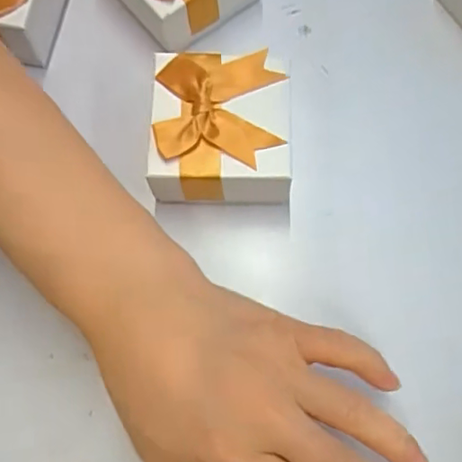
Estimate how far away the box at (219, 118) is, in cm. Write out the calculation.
Opposite edges: (219, 53), (219, 202)
True size ≈ 7.7 cm
Size in pixels = 202 − 53 = 149 px
Focal length ≈ 550 px
Distance = focal length × true size / size in pixels = 550 × 7.7 / 149 = 28.4 cm
